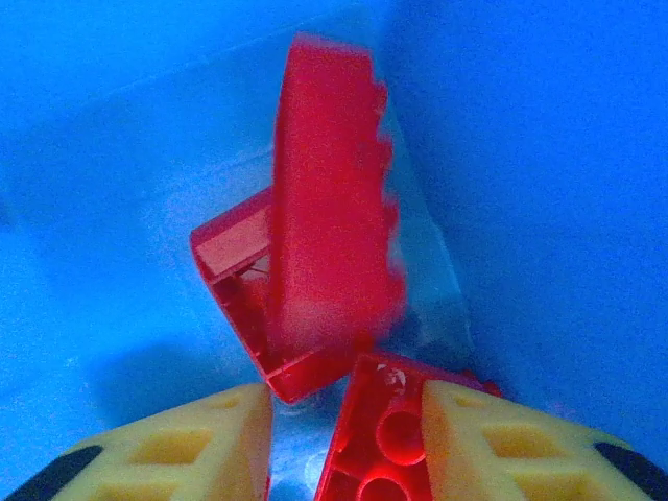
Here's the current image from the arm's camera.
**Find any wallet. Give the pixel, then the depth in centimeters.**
This photo doesn't show any wallet.

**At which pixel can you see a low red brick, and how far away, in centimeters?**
column 381, row 445, 9 cm

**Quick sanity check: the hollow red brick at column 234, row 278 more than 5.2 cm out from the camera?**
Yes.

